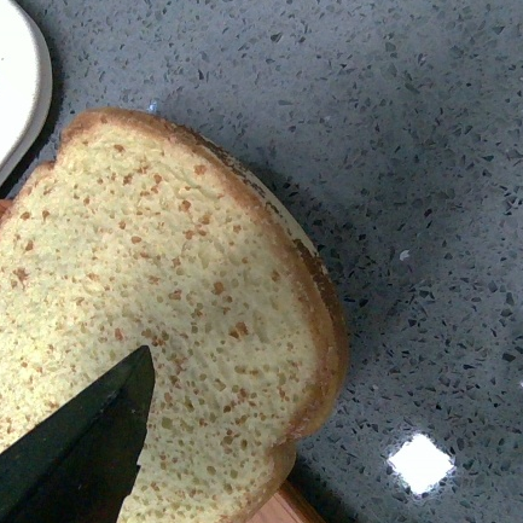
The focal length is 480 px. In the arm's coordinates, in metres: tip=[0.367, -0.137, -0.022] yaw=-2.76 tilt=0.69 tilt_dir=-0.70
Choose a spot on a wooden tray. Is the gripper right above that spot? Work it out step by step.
Wooden tray: at (289, 515)
Spot straight below the gripper: (345, 353)
Gap right in the image ≈ -0.022 m
Gap up in the image ≈ -0.049 m
Image right, in the arm's axes = (cos(yaw), sin(yaw)) = (cos(-2.76), sin(-2.76)) = (-0.928, -0.372)
Image up, in the arm's axes = (-sin(yaw), cos(yaw)) = (0.372, -0.928)
Move = gap right × image right + gap up × image up = -0.022 × (-0.928, -0.372) + (-0.049) × (0.372, -0.928) = (0.002, 0.054) m
Target = tip + move = (0.367, -0.137) + (0.002, 0.054) = (0.369, -0.083) m
Length of the move = √(0.002² + 0.054²) = 0.054 m
Lined up (within 0.02 m)? 0.054 ≥ 0.02, so no
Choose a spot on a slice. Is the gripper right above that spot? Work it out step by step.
Slice: at (133, 243)
Spot straight below the gripper: (345, 353)
Gap right in the image ≈ -0.053 m
Gap up in the image ≈ 0.024 m
Image right, in the arm's axes = (cos(yaw), sin(yaw)) = (cos(-2.76), sin(-2.76)) = (-0.928, -0.372)
Image up, in the arm's axes = (-sin(yaw), cos(yaw)) = (0.372, -0.928)
Move = gap right × image right + gap up × image up = -0.053 × (-0.928, -0.372) + 0.024 × (0.372, -0.928) = (0.058, -0.003) m
Target = tip + move = (0.367, -0.137) + (0.058, -0.003) = (0.425, -0.140) m
Length of the move = √(0.058² + (-0.003)²) = 0.058 m
Lined up (within 0.02 m)? 0.058 ≥ 0.02, so no
